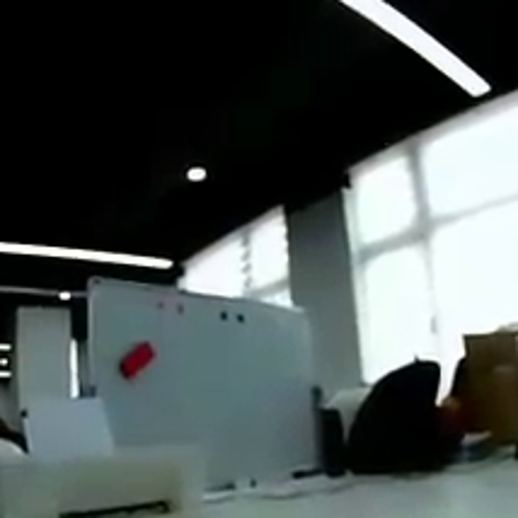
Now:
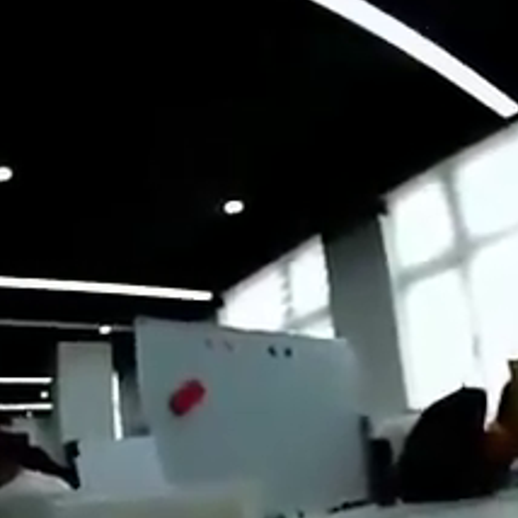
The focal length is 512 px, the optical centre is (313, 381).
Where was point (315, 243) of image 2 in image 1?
[277, 214]
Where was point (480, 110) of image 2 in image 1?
[450, 87]
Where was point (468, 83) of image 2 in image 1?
[440, 60]
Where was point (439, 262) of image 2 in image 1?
[400, 238]
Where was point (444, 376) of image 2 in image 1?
[397, 349]
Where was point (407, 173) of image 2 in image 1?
[374, 147]
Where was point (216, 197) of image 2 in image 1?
[180, 164]
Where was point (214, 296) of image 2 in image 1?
[174, 265]
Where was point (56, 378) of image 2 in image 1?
[15, 345]
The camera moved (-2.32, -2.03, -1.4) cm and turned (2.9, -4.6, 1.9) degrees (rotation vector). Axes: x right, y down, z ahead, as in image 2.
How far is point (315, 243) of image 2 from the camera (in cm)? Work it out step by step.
Match in image 1: (277, 214)
Lens distortion: too large to triangulate
Depth ~ 433.2 cm
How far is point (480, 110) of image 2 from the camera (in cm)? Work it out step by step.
Match in image 1: (450, 87)
Lens distortion: too large to triangulate
Depth ~ 295.6 cm
